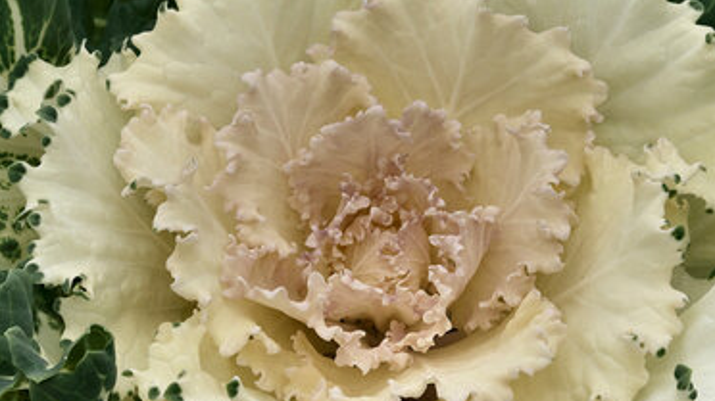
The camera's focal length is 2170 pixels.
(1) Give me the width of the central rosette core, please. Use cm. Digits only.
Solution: 9.2
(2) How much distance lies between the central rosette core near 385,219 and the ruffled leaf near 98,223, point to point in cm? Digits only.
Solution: 7.6
